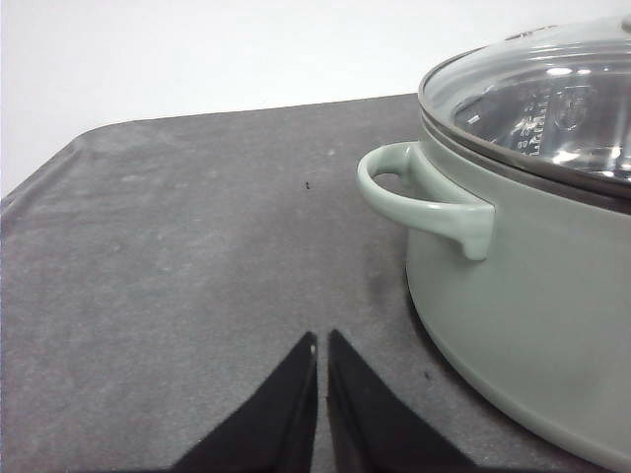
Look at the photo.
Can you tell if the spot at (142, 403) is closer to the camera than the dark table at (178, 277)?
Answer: yes
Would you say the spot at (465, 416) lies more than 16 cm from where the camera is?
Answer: yes
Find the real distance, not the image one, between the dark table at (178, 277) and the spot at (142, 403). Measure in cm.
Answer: 12.1 cm
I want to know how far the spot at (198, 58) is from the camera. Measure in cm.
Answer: 68.1 cm
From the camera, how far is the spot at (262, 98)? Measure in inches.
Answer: 28.1 in
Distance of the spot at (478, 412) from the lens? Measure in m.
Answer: 0.238 m
